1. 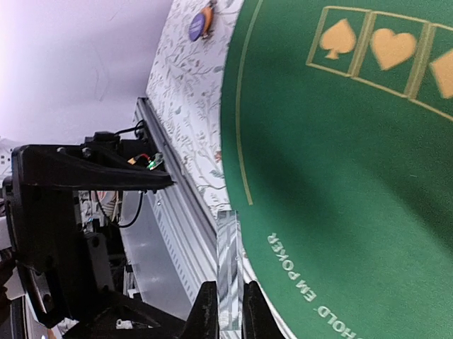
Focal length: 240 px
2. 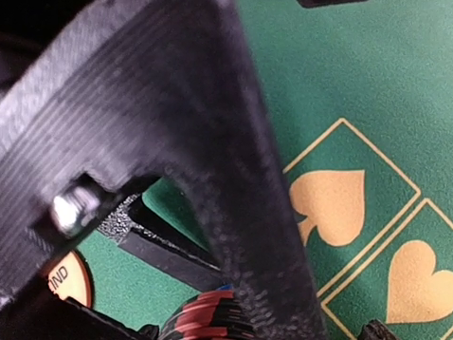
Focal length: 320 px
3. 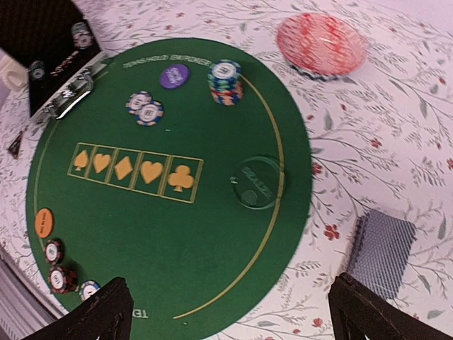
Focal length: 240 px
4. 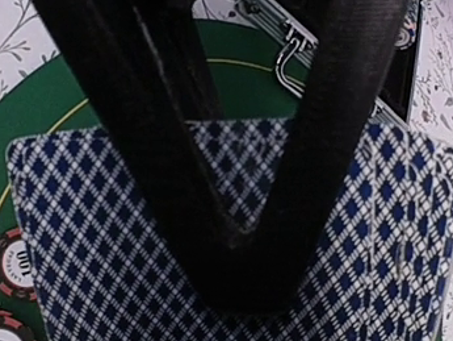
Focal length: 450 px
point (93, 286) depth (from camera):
7.7 cm
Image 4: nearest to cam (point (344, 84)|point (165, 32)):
Point (344, 84)
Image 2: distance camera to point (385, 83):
12.0 cm
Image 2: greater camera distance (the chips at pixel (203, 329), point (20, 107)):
The chips at pixel (203, 329)
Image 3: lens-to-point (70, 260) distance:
28.6 cm
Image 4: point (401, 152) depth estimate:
6.6 cm
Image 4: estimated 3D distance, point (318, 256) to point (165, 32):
4.9 cm
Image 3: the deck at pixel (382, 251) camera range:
20.3 cm
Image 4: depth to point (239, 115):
33.7 cm
